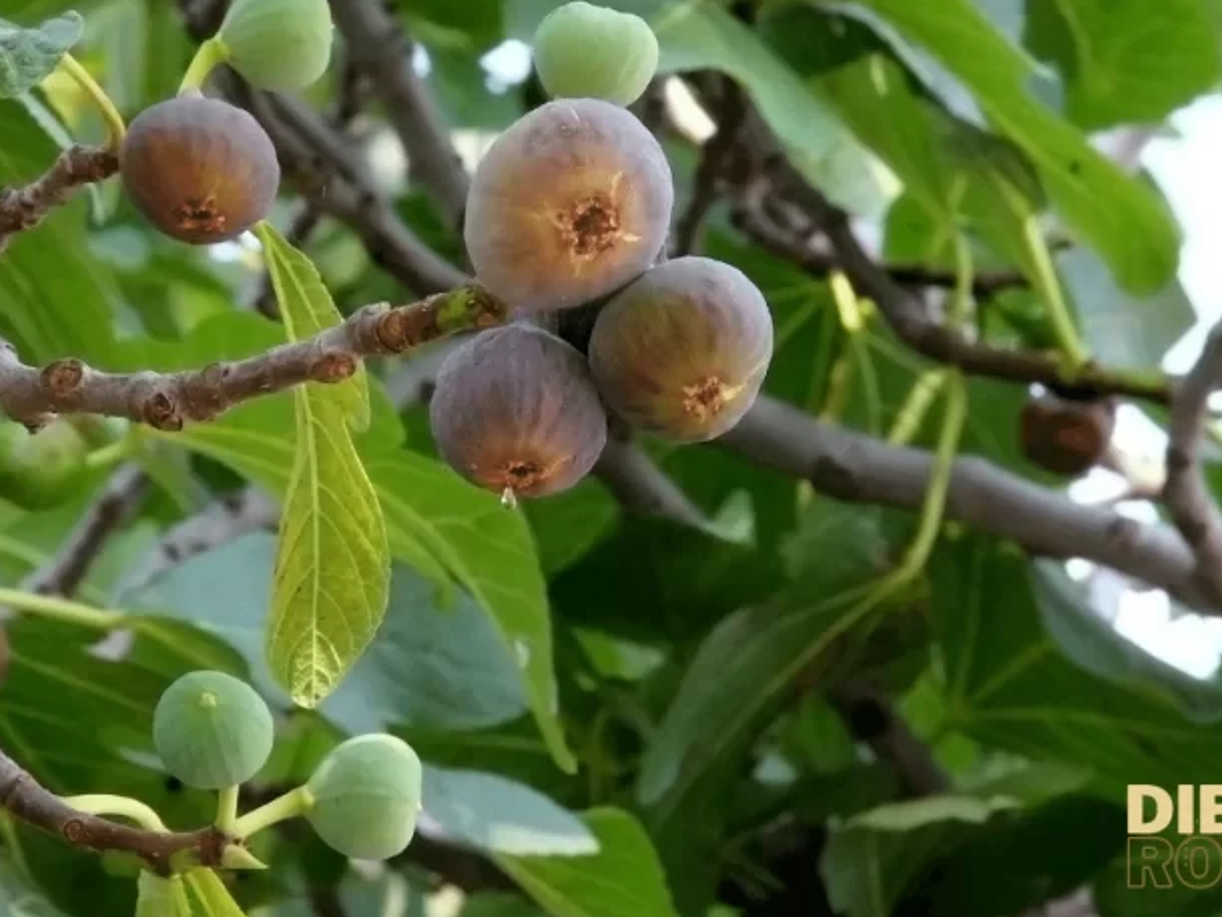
(1) How far back is the green unripe fig seen at (368, 797) relative to the fig with brown skin seen at (566, 205), as seen by the camera?
Solution: 0.166m
(2) How far back is the spot at pixel (498, 578) relative to the thin twig seen at (31, 205), as seen by the camera?
Solution: 0.313m
(3) How far back is the spot at pixel (275, 37) relative to the fig fruit cluster seen at (598, 271), as seen by the camera?
Solution: 0.098m
(4) The fig fruit cluster seen at (598, 271) to the green unripe fig seen at (368, 797), how far?
Solution: 0.198m
(5) How far away from the viewer does the spot at pixel (586, 151) sit?
Solution: 0.600m
(6) Are the camera and the spot at pixel (558, 436) separated by more than 1m? Write 1 for yes and 0 for no.
Solution: 0
(7) What distance is there between the spot at pixel (498, 578) and the fig with brown skin seen at (566, 205)?
Solution: 0.410m
(8) Distance, the spot at pixel (558, 436) to the thin twig seen at (31, 205)?
Solution: 0.125m
